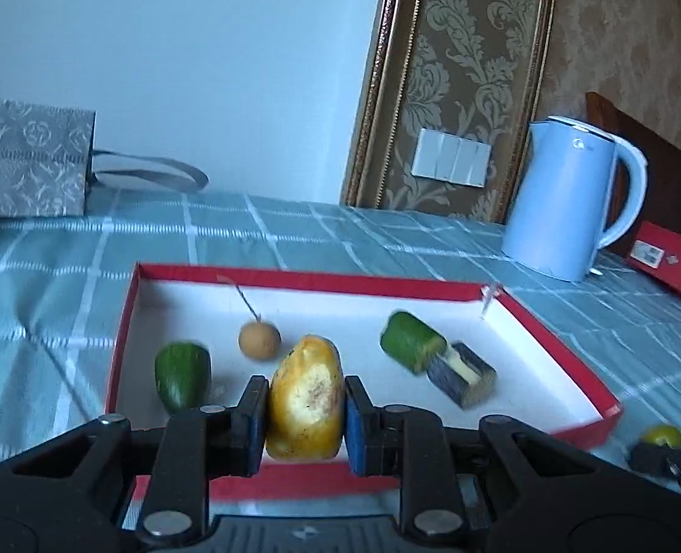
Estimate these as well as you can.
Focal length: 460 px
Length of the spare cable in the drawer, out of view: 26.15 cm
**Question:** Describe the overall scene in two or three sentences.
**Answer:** A black gripper is in front of a shallow white box with a red rim, with a mottled yellow item between its jaws. The box also holds a few fruit- or vegetable-like pieces, and it sits on a blue-green cloth with pale lines. A light blue kettle, a grey patterned bag and a framed wallpaper panel are in the background.

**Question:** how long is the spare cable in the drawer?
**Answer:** 26.15 cm

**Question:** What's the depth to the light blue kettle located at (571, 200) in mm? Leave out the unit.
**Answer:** 610

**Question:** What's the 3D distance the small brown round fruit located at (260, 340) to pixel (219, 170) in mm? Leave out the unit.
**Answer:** 550

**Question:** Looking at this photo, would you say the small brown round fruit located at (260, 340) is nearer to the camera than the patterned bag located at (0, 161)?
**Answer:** Yes

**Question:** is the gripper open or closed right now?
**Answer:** Closed on a yellow item

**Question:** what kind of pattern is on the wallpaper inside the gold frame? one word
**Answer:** Floral

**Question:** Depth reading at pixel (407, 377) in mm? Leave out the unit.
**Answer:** 312

